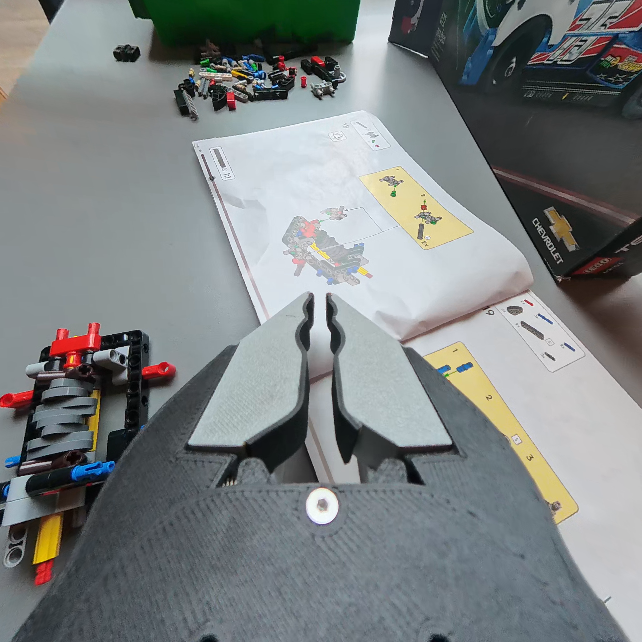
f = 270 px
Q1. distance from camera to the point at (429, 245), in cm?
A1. 20.8cm.

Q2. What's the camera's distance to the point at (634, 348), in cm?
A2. 18.4cm.

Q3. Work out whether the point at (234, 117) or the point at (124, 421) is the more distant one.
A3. The point at (234, 117).

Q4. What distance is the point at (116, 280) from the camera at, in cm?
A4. 19.4cm.

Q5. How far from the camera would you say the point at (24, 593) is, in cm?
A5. 11.9cm.

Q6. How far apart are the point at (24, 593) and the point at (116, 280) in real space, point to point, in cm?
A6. 16.8cm.

